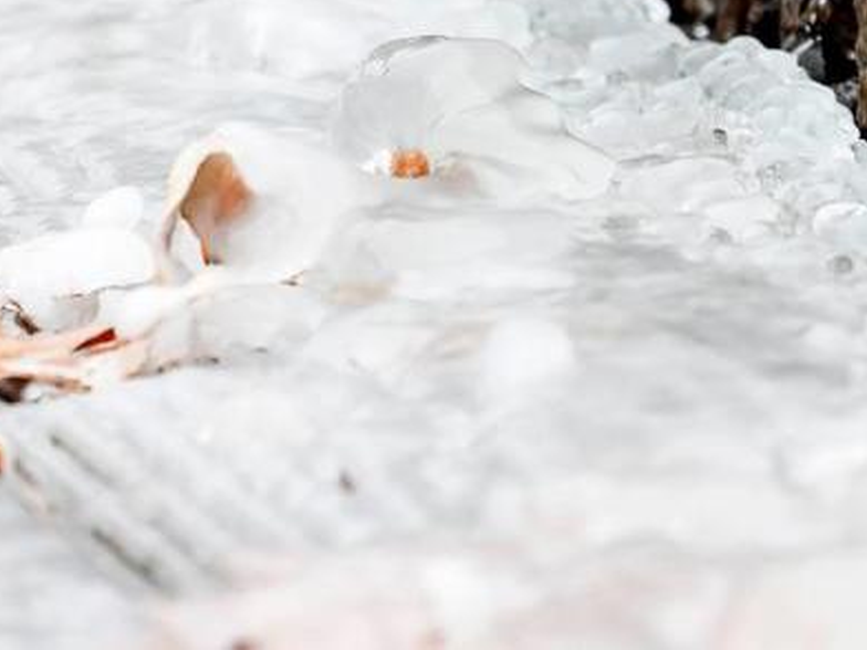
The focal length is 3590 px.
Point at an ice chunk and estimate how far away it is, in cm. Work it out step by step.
Location: (463, 122)
Endpoints: (348, 85), (611, 169)
Span in pixels = √((611 − 348)² + (169 − 85)²) = 276 px
Physical span ≈ 8.7 cm
Depth = focal length × physical span ÷ span in pixels = 3590 × 8.7 ÷ 276 = 113.2 cm
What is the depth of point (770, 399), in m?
0.975
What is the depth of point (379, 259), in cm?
105.6
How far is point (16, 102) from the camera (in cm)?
120.5
